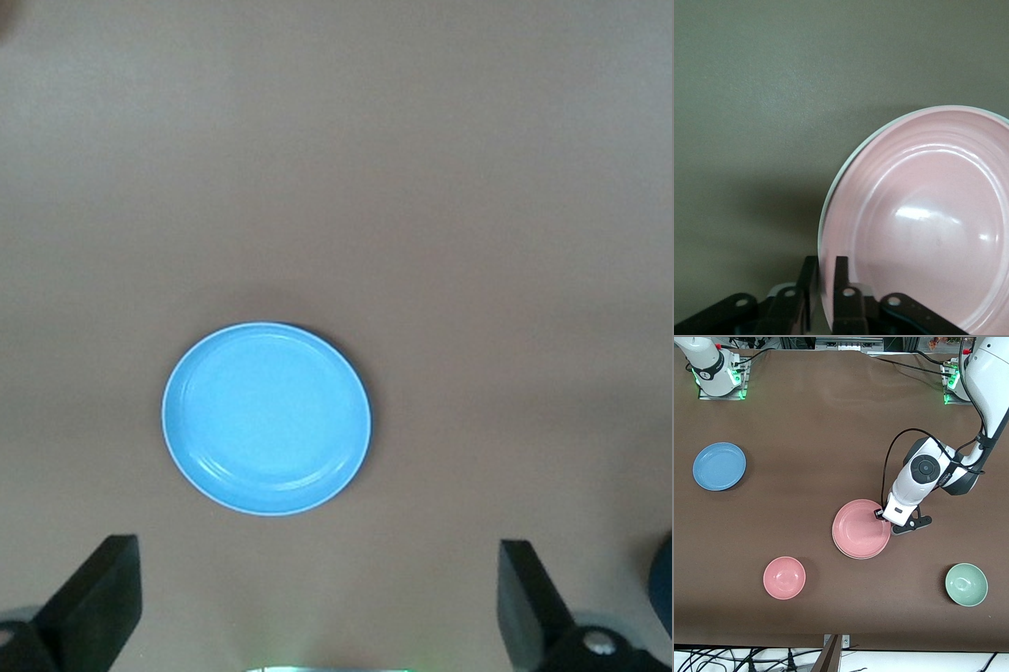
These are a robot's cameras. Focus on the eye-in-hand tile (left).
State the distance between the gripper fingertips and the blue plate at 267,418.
44.5 cm

